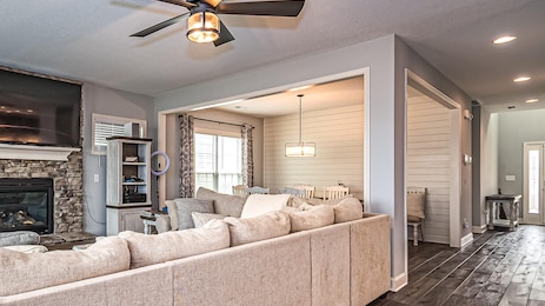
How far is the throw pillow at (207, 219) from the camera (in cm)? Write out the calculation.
Edge pixels: (193, 225), (224, 217)
Real size ≈ 31.2 cm
Size in the image = √((224 − 193)² + (225 − 217)²) = 32 px
Focal length ≈ 360 px
Distance from the camera = focal length × real size ÷ size in the image = 360 × 31.2 ÷ 32 = 351.0 cm
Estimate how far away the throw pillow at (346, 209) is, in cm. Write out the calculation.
Edge pixels: (332, 208), (363, 208)
Real size ≈ 27.6 cm
Size in the image = 363 − 332 = 31 px
Distance from the camera = focal length × real size ÷ size in the image = 360 × 27.6 ÷ 31 = 320.5 cm
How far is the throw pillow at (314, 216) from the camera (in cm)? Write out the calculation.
Edge pixels: (290, 220), (334, 213)
Real size ≈ 34.6 cm
Size in the image = √((334 − 290)² + (220 − 213)²) = 45 px
Distance from the camera = focal length × real size ÷ size in the image = 360 × 34.6 ÷ 45 = 276.8 cm
